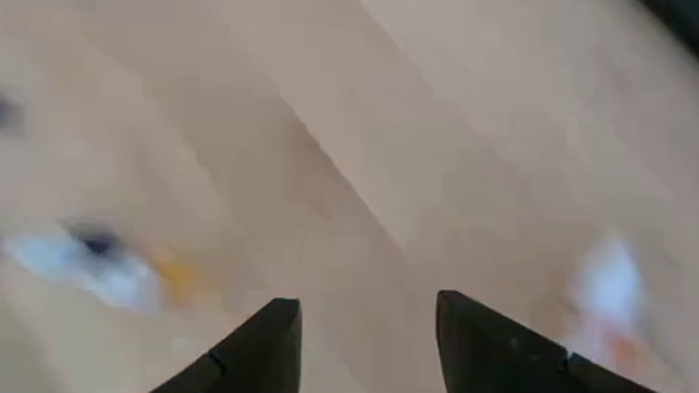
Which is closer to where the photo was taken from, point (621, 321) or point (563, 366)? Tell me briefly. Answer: Point (563, 366) is in front.
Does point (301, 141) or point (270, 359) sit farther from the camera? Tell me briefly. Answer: That would be point (301, 141).
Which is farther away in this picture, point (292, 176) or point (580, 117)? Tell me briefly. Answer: Looks like point (292, 176).
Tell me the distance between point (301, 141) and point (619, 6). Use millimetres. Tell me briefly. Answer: I get 116 mm.
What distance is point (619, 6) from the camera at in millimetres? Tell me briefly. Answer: I'd estimate 165 mm.
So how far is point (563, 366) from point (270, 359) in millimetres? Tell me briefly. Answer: The distance is about 42 mm.
